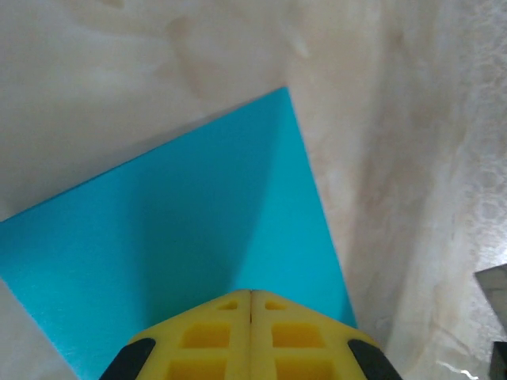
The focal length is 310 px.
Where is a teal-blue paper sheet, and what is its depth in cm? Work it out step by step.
Location: (214, 214)
Edge pixels: (16, 295), (321, 206)
Apparent size = √((321 − 16)² + (295 − 206)²) = 318 px
Physical size ≈ 10.2 cm
Depth = focal length × physical size ÷ apparent size = 310 × 10.2 ÷ 318 = 9.9 cm
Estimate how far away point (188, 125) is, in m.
0.089
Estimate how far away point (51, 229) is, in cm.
6.8
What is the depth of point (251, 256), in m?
0.106
